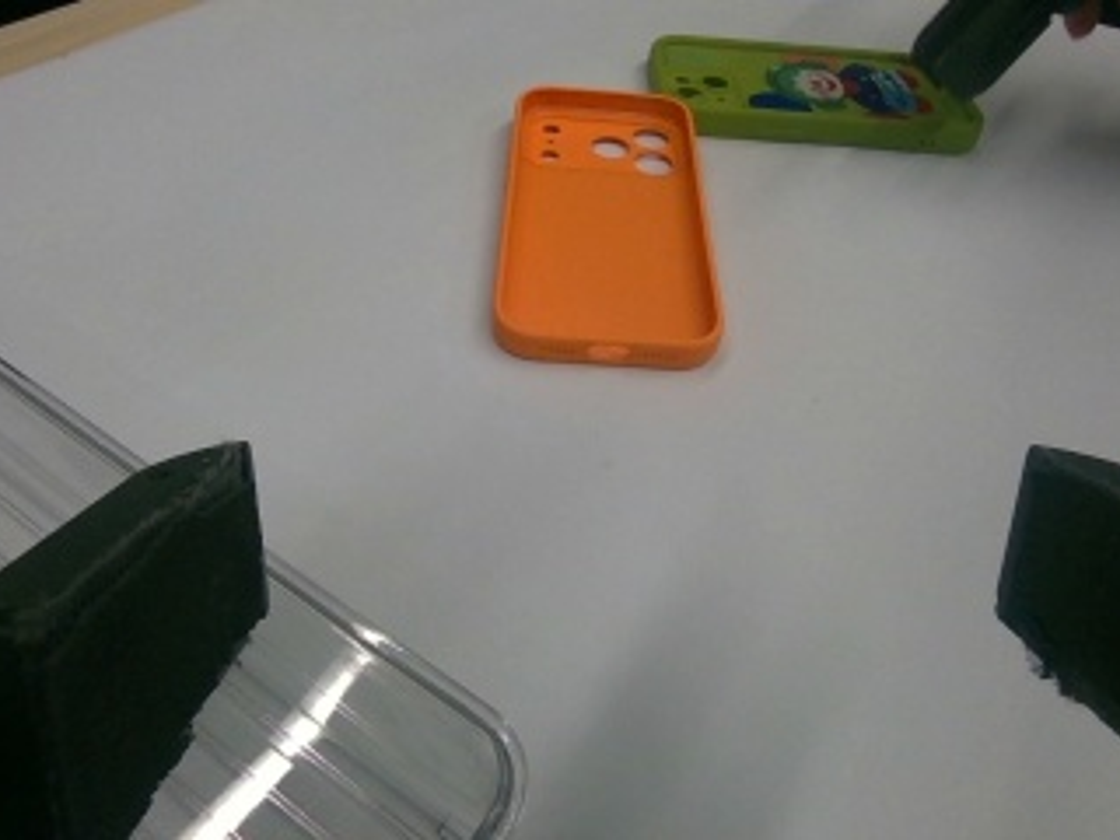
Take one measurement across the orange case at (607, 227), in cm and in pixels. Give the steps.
True size: about 7.7 cm
Edge pixels: (501, 221), (707, 234)
Apparent size = sqrt((707 - 501)^2 + (234 - 221)^2) = 206 px
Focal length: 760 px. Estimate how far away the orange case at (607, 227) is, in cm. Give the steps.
Distance = focal length * true size / apparent size = 760 * 7.7 / 206 = 28.4 cm
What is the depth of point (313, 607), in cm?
18.5
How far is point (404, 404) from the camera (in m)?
0.228
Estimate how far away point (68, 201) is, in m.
0.279
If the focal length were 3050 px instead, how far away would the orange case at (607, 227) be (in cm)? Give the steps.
Distance = focal length * true size / apparent size = 3050 * 7.7 / 206 = 114.0 cm
